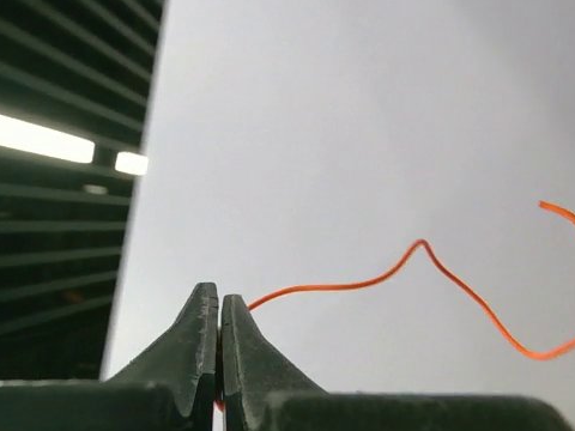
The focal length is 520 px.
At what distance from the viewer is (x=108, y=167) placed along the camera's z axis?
2506mm

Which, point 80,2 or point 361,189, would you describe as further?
point 80,2

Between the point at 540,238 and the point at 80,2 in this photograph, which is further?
the point at 80,2

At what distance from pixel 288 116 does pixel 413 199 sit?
0.643 ft

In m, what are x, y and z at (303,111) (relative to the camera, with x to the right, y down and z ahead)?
(0.019, -0.138, 0.703)

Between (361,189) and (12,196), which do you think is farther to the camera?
(12,196)

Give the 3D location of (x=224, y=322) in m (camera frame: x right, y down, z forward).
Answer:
(-0.014, 0.024, 0.114)

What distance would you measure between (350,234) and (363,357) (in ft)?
0.529

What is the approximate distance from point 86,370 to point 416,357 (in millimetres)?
2285

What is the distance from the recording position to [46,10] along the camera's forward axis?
73.41 inches

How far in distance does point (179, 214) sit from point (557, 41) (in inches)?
20.38

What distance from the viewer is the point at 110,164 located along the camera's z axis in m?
2.519

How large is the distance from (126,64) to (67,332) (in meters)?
1.330

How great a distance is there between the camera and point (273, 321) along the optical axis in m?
0.704

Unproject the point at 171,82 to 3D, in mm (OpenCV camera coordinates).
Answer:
(-167, -191, 733)

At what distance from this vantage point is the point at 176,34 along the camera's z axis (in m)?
0.733

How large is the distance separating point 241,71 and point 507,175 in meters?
0.365

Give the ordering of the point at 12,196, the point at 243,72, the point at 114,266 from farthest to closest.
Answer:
the point at 114,266 > the point at 12,196 > the point at 243,72

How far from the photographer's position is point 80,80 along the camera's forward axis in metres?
2.175

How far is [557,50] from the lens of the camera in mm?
654

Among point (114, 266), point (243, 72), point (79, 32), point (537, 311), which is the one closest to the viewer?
point (537, 311)

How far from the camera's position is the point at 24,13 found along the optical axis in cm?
179.6

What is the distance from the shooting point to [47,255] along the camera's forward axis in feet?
7.116
